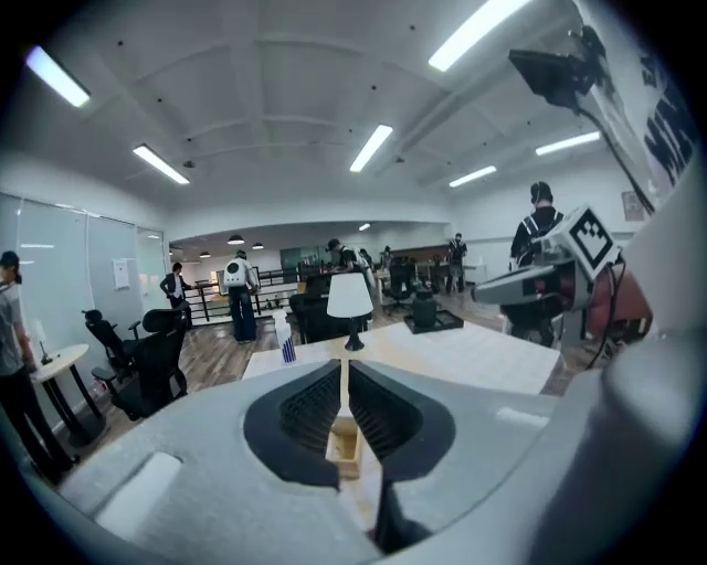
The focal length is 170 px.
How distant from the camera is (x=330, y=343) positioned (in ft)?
2.793

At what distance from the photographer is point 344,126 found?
237.7 cm

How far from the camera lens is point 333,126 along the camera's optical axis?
2.374m

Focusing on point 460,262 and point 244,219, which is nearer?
point 244,219

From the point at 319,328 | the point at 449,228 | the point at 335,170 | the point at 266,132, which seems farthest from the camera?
the point at 449,228

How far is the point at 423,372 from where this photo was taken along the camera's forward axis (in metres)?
0.536

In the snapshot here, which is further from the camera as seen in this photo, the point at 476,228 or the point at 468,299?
the point at 476,228

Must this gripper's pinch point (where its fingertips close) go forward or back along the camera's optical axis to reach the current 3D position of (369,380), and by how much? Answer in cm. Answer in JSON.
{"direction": "back", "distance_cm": 2.7}

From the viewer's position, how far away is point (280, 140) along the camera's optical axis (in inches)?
101.46

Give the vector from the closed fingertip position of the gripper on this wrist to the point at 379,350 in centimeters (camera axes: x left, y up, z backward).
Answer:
(-13.2, -27.5, -62.9)

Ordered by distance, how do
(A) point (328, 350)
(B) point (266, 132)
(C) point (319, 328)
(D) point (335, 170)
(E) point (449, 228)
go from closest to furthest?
1. (A) point (328, 350)
2. (C) point (319, 328)
3. (B) point (266, 132)
4. (D) point (335, 170)
5. (E) point (449, 228)

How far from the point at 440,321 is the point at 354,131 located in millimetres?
3471

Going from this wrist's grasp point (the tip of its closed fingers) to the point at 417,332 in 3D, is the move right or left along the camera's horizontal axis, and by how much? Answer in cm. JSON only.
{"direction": "right", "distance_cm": 35.8}

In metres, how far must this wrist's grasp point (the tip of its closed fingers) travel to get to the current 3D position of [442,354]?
0.695

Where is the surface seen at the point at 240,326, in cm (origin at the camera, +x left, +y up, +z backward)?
(179.9, -75.9, -242.6)

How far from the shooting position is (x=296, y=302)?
1.021 meters

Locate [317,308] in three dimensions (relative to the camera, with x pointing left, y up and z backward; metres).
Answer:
(0.198, -0.176, -1.020)

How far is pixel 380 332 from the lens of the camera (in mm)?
927

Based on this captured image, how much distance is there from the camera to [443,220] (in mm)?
4586

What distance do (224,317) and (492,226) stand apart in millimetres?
7363

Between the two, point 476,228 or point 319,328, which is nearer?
point 319,328

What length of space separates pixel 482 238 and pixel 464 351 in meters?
4.938

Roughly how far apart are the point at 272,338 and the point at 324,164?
3887mm

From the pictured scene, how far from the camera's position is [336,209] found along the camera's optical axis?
368.9 cm

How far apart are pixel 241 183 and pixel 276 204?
38.11 inches

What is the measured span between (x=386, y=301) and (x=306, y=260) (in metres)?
2.598

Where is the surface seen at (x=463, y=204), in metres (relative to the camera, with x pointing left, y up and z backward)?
(-3.491, 2.323, -4.282)
